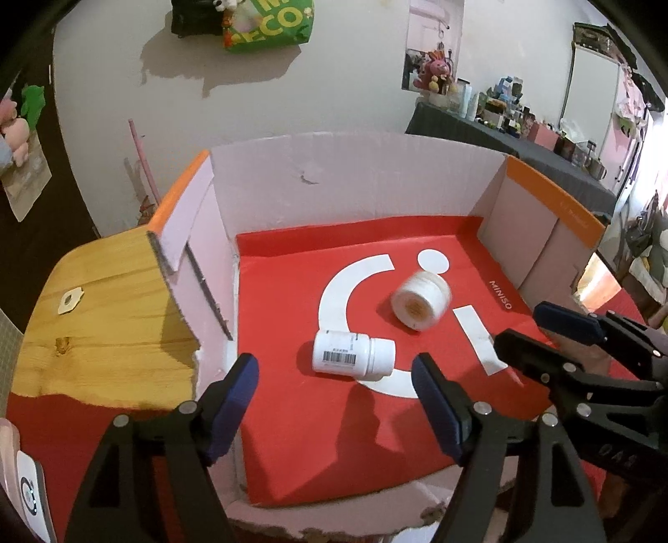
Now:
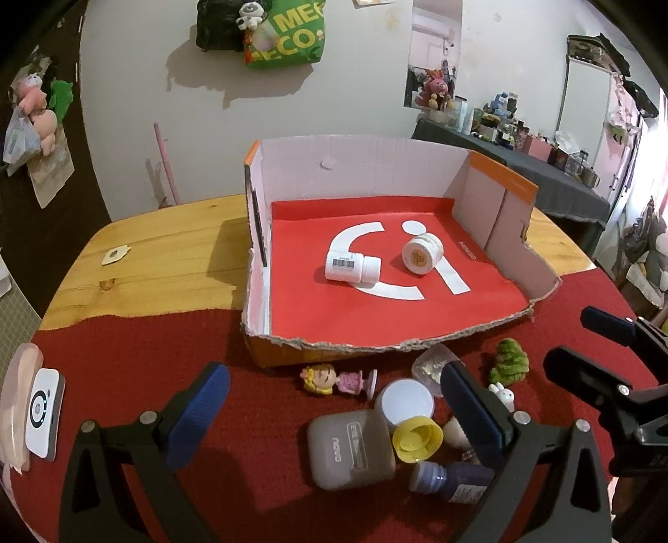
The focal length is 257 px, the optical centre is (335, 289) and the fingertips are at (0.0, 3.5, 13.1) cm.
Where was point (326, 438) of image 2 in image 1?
out of view
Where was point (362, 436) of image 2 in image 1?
out of view
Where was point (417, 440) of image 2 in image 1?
out of view
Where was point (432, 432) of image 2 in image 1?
out of view
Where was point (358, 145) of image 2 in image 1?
[356, 145]
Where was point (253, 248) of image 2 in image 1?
[200, 348]
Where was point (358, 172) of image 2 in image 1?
[357, 186]
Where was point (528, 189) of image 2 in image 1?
[591, 225]
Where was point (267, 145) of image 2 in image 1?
[220, 156]
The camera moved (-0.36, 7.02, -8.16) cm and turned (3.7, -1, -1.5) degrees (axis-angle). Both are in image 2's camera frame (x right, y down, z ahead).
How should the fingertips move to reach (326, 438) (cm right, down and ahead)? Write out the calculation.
Same point in image 1: out of view, so can't triangulate
Depth ≈ 12.8 cm
Right of the camera ≈ -0.5 cm
Down from the camera ≈ 8.4 cm
Offset = (right, down, depth) − fingertips = (-0.5, 8.4, 12.8) − (0.0, 3.5, 13.1) = (-0.5, 4.9, -0.3) cm
If I closed now, would that point be between the fingertips? no
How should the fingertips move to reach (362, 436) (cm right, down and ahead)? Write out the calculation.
Same point in image 1: out of view, so can't triangulate
Depth ≈ 12.9 cm
Right of the camera ≈ 1.6 cm
Down from the camera ≈ 8.4 cm
Offset = (right, down, depth) − fingertips = (1.6, 8.4, 12.9) − (0.0, 3.5, 13.1) = (1.6, 4.9, -0.2) cm
If I closed now, would that point be between the fingertips? no
